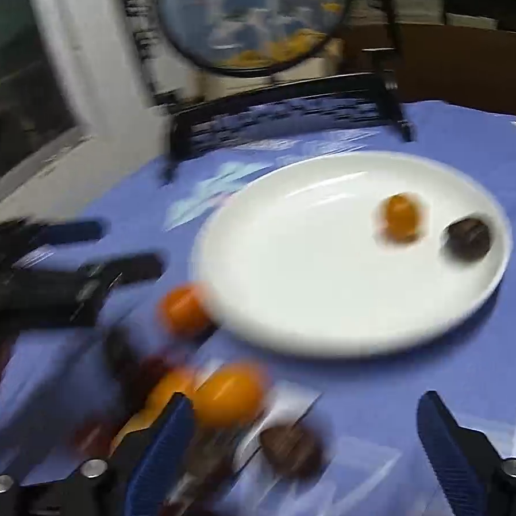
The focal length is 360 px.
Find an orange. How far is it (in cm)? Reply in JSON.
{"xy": [229, 399], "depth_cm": 18.9}
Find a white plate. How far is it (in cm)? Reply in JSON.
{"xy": [293, 266], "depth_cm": 29.1}
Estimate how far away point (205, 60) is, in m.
0.432
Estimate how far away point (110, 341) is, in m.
0.239
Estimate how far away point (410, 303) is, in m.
0.242
